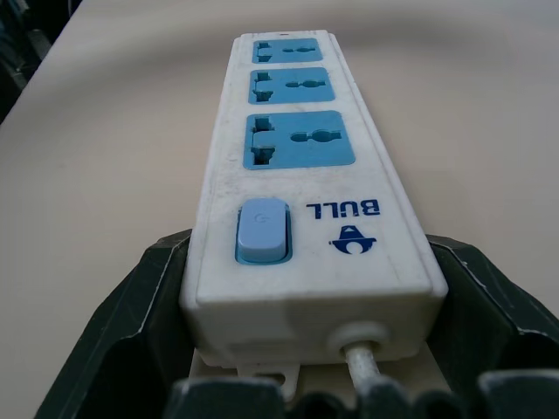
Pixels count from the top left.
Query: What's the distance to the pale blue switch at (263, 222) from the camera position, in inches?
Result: 3.1
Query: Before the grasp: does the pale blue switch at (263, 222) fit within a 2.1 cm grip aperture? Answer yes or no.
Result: Yes.
